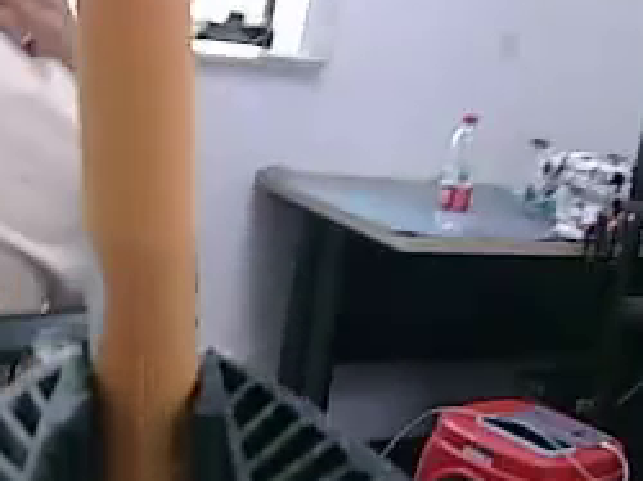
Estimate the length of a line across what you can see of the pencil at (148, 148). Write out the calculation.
Actual span ≈ 1.1 cm
Opposite edges: (80, 150), (193, 148)
Apparent span = √((193 − 80)² + (150 − 148)²) = 113 px
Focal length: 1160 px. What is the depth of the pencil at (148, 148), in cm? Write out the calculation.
Depth = focal length × actual span / apparent span = 1160 × 1.1 / 113 = 11.3 cm
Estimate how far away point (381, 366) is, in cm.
280.7
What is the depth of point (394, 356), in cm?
280.2
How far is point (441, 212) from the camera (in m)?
2.639
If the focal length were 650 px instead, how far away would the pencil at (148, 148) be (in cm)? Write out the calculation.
Depth = focal length × actual span / apparent span = 650 × 1.1 / 113 = 6.3 cm
